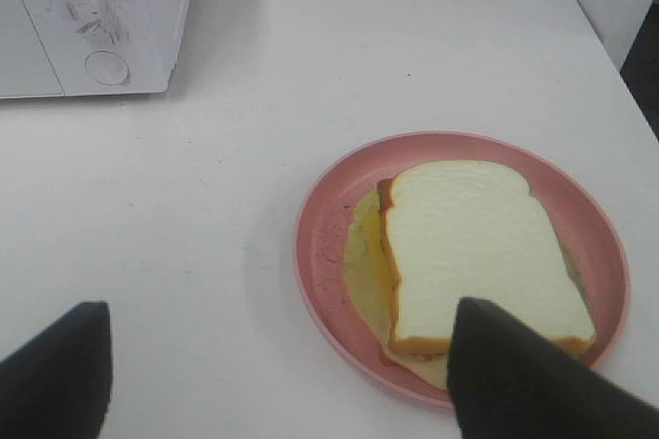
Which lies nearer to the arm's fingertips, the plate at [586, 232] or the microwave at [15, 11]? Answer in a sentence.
If you compare the plate and the microwave, the one nearest the gripper jaws is the plate.
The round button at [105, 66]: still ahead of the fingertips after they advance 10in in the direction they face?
yes
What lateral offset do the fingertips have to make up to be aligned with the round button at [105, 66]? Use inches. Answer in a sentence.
To line the gripper up with the round button at [105, 66], it needs to move 5.5in left.
